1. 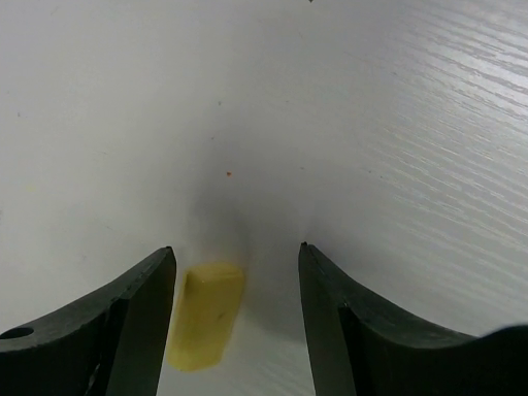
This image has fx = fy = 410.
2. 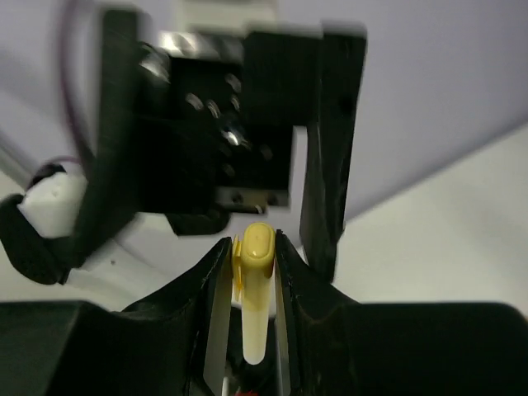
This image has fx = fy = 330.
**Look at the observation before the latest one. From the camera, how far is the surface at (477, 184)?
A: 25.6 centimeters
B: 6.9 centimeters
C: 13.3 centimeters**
C

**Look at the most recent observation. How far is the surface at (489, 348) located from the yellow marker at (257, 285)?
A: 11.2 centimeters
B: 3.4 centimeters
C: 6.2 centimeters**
A

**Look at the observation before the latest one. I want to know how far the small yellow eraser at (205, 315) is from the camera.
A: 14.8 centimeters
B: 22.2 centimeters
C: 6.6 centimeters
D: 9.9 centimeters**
A

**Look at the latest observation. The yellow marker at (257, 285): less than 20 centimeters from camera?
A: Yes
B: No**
A

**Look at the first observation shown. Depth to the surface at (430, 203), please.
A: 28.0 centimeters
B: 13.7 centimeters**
B

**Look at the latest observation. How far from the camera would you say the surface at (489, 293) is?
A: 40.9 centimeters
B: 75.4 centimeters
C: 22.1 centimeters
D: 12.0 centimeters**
A

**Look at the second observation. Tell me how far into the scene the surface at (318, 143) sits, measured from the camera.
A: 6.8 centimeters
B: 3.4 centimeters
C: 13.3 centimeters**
C

